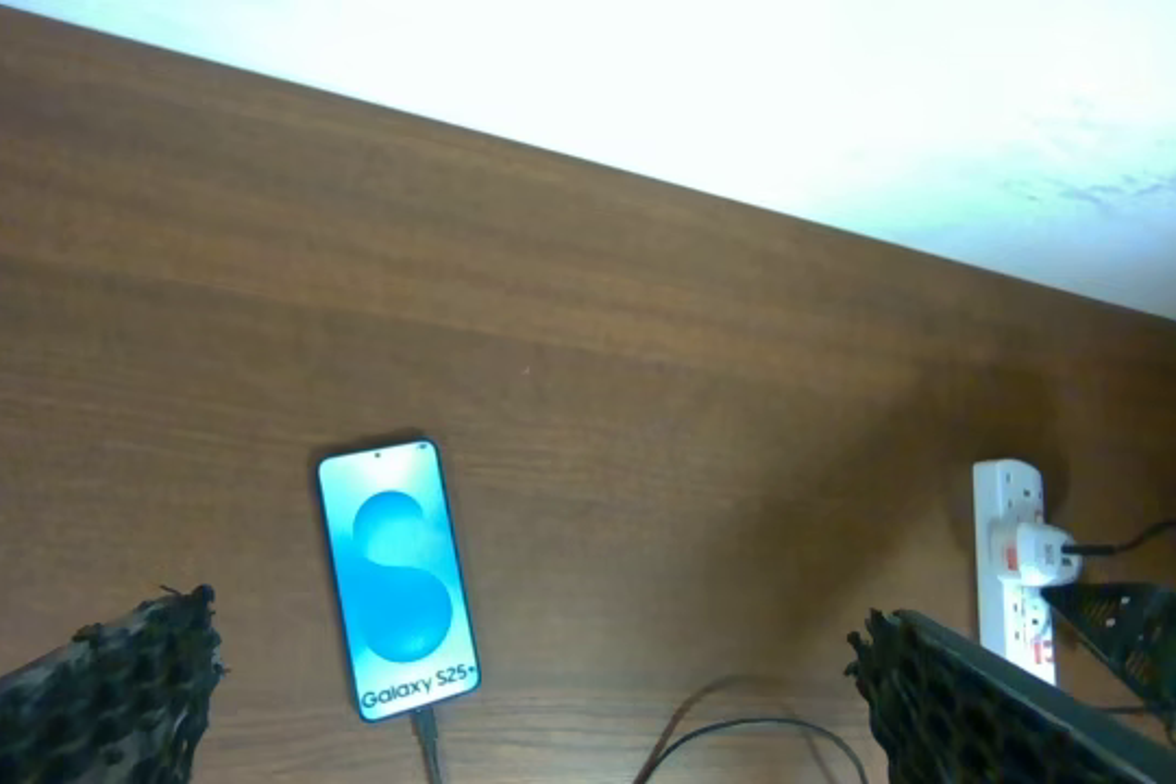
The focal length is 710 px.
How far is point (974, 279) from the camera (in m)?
0.693
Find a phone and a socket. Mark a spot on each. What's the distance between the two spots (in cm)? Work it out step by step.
Phone: at (388, 523), depth ≈ 43.2 cm
Socket: at (1009, 488), depth ≈ 62.1 cm
Gap across the image ≈ 50.4 cm
Depth gap = 62.1 - 43.2 = 18.9 cm
Distance = √(gap across the image² + depth gap²) = √(50.4² + 18.9²) = 53.8 cm
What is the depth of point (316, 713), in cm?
40.6
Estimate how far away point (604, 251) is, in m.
0.534
